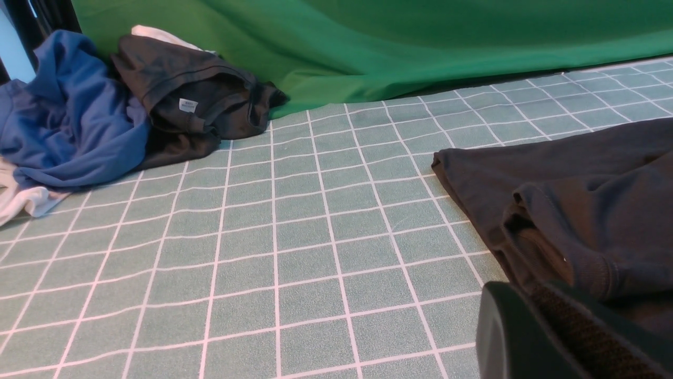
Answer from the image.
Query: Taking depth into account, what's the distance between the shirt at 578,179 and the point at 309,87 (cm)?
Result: 36.9 cm
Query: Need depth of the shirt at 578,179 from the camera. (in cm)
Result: 34.5 cm
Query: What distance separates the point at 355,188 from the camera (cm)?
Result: 44.7 cm
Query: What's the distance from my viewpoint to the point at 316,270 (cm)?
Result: 35.9 cm
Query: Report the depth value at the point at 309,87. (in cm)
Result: 61.9 cm
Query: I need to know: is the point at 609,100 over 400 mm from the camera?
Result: Yes
